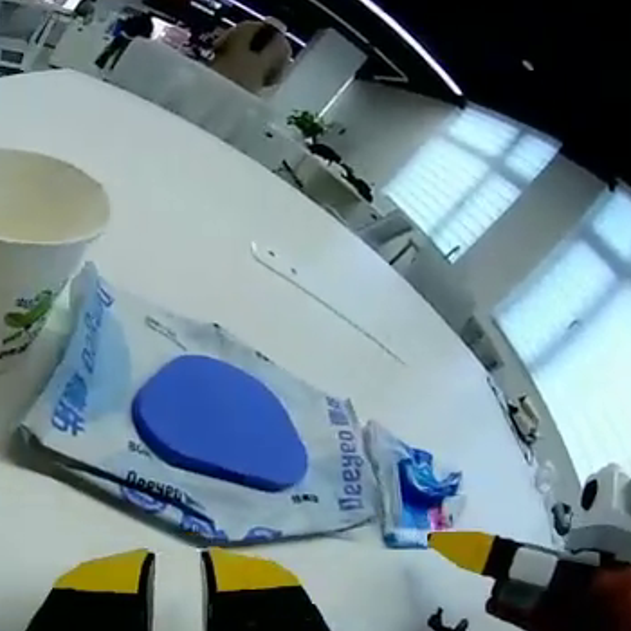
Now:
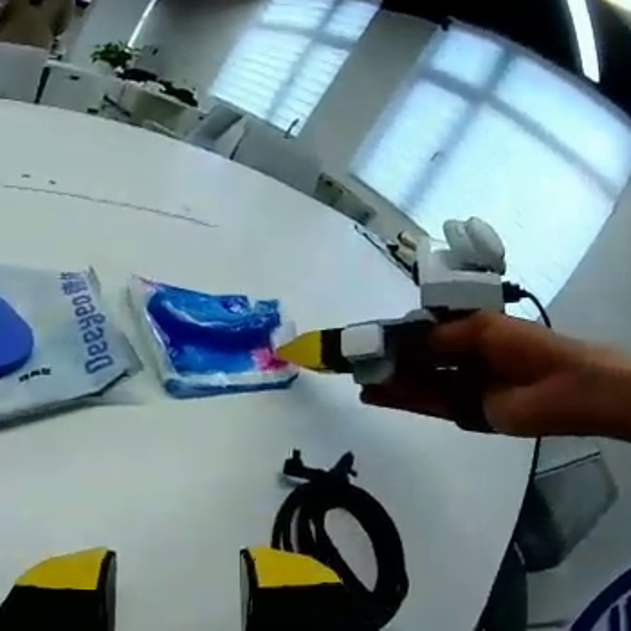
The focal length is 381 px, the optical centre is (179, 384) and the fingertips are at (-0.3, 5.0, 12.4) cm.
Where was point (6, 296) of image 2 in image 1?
[285, 404]
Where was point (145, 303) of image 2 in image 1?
[393, 460]
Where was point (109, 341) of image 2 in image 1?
[362, 486]
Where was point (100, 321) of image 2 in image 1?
[359, 464]
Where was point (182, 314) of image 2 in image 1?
[413, 477]
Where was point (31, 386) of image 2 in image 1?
[304, 511]
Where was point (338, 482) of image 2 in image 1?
out of view
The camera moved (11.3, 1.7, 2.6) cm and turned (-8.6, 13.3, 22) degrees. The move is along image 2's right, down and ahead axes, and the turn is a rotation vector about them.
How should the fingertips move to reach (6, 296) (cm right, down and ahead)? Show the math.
Same point in image 1: (285, 404)
Lens distortion: too large to triangulate
Estimated depth ≈ 21.4 cm
Right of the camera ≈ -10.7 cm
Down from the camera ≈ -5.4 cm
From the fingertips = (right, down, depth) − fingertips = (-10.7, -5.4, 21.4) − (-0.3, 5.0, 12.4) = (-10.4, -10.4, 9.0) cm
Is that point where the fingertips would close? no
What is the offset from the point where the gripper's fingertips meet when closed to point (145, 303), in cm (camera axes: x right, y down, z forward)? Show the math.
Same point in image 1: (393, 460)
Lens distortion: too large to triangulate
Estimated depth ≈ 24.3 cm
Right of the camera = (x − centre x) × depth ÷ focal length = (145 − 179) × 24.3 ÷ 381 = -2.2 cm
Down from the camera = (y − centre y) × depth ÷ focal length = (303 − 384) × 24.3 ÷ 381 = -5.2 cm
From the fingertips = (right, down, depth) − fingertips = (-2.2, -5.2, 24.3) − (-0.3, 5.0, 12.4) = (-1.9, -10.2, 11.9) cm
Is that point where the fingertips would close? no
